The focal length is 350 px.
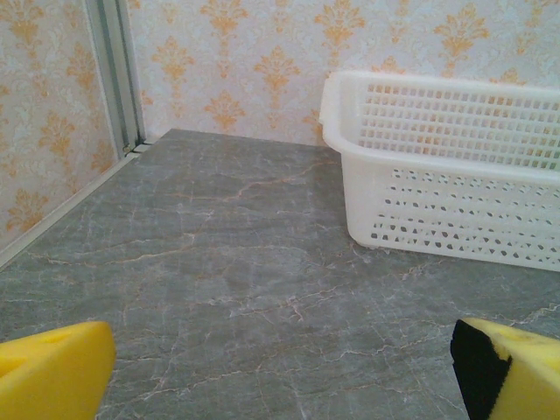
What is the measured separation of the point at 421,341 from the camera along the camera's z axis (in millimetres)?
229

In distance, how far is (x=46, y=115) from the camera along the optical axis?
0.378 meters

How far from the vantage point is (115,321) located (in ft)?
0.748

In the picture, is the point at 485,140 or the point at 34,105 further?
the point at 485,140

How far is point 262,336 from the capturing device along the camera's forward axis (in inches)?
8.89

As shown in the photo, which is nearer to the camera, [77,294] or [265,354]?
[265,354]

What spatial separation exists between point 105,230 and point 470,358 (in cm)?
29.9

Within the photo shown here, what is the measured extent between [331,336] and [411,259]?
0.374 ft

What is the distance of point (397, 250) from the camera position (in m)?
0.307

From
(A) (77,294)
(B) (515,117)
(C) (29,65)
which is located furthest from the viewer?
(B) (515,117)

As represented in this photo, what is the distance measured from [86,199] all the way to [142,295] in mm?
155

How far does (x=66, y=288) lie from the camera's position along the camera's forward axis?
24.9cm

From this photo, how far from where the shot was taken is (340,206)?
363 millimetres

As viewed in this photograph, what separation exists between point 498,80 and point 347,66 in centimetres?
18.3

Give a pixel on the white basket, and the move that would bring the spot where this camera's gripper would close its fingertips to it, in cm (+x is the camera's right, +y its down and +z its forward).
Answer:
(456, 174), offset (11.4, -5.8, 12.5)

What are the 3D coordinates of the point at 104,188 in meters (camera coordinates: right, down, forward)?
(-0.182, -0.024, 0.364)

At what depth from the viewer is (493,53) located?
40.4cm

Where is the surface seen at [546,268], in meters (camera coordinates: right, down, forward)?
(0.225, 0.048, 0.283)
